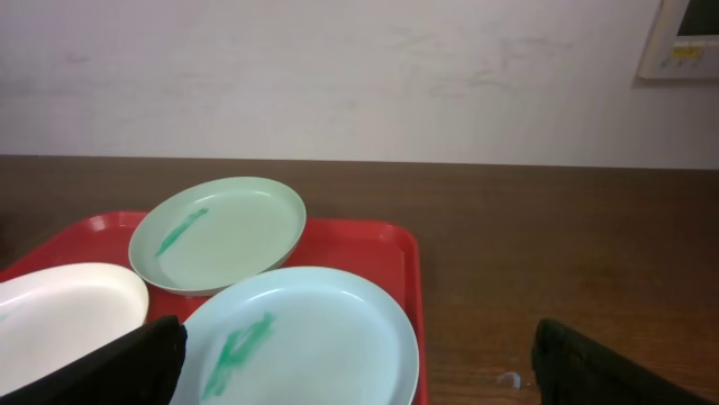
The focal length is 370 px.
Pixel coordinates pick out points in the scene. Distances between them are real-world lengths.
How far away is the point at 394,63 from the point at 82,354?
0.504 metres

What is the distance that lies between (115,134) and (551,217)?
2.362 ft

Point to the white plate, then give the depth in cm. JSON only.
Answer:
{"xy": [62, 304], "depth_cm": 34.0}

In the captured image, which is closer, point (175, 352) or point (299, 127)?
point (175, 352)

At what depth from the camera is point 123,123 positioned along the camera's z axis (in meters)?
0.636

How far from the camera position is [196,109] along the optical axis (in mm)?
612

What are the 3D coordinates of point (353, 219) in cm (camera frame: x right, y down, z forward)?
(-0.3, 2.2, 42.7)

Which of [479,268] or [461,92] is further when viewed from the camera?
[461,92]

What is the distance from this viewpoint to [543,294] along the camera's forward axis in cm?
34.5

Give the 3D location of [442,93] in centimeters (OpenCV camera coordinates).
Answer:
(13.3, -16.6, 56.3)

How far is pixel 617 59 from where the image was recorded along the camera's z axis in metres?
0.517

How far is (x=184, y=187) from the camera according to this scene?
22.06 inches

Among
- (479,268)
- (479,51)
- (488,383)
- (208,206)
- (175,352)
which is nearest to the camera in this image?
(175,352)

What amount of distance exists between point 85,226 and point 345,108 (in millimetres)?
391

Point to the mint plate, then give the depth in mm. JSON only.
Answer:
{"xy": [219, 234], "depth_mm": 422}

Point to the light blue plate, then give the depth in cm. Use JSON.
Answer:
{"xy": [298, 338], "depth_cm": 29.9}

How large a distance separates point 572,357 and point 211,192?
0.456m

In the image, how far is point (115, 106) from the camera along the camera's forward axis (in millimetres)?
623

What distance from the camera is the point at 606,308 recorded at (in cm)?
32.6

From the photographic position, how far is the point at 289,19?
0.533 m
